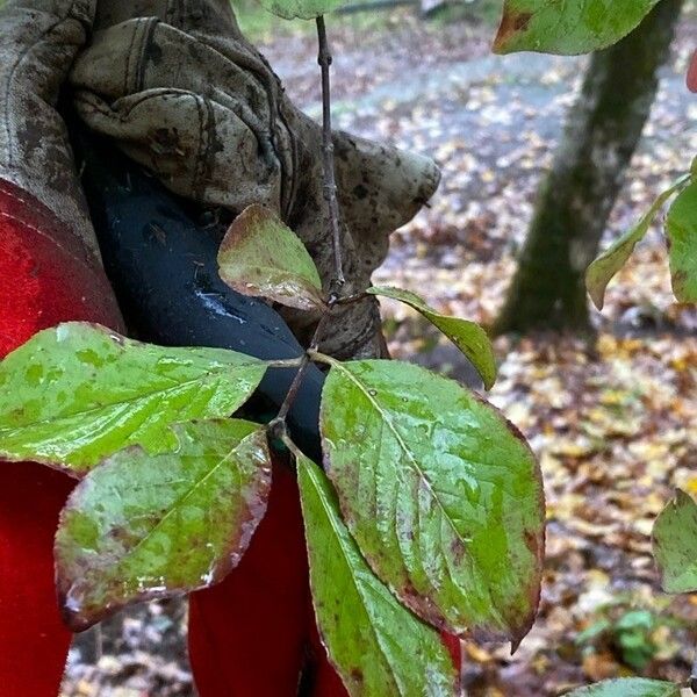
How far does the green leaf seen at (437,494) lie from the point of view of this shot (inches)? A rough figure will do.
12 in.
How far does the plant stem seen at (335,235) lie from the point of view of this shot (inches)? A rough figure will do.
14 in.
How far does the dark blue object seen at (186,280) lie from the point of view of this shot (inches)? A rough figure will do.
16 in.
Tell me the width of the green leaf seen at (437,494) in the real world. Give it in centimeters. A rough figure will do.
4 cm.
